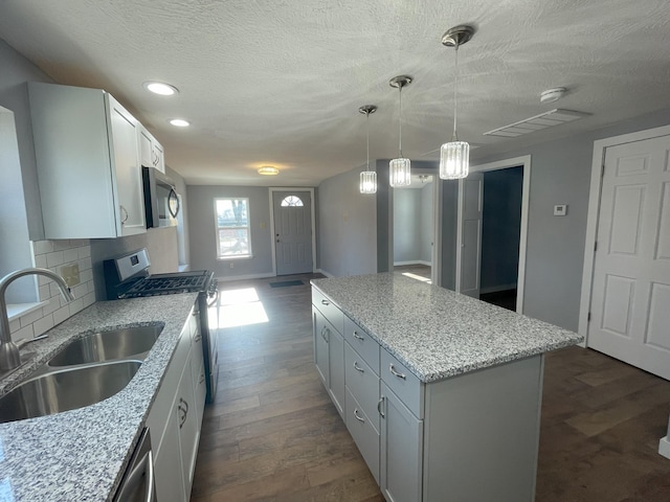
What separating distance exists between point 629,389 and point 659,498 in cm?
114

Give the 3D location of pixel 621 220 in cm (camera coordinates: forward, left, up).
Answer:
(267, -263, 28)

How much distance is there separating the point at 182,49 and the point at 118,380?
1.49 meters

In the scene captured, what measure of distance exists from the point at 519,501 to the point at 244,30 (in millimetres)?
2392

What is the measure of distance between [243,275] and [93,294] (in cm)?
490

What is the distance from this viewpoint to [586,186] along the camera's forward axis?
9.55 feet

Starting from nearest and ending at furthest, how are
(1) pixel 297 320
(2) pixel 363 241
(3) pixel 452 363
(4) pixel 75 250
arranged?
(3) pixel 452 363
(4) pixel 75 250
(1) pixel 297 320
(2) pixel 363 241

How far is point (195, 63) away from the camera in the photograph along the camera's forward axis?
1471 mm

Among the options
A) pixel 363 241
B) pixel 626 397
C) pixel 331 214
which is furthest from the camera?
pixel 331 214

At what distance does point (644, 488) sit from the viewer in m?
1.51

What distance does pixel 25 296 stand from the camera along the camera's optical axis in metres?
1.33

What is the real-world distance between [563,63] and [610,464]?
2.25m

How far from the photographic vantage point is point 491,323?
4.73 feet

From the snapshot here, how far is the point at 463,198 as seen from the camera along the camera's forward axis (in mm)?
4289

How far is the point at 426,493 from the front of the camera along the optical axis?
112 centimetres

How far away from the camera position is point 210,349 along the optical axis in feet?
7.23

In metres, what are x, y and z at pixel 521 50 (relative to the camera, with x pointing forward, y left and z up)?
(1.42, -0.91, 0.98)

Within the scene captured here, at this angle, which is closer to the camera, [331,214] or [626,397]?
[626,397]

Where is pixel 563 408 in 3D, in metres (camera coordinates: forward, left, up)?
(2.12, -1.67, -1.15)

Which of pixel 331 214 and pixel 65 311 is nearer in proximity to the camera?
pixel 65 311

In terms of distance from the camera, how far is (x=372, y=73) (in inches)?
63.4

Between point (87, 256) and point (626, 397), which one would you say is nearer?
point (87, 256)

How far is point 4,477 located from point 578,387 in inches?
129
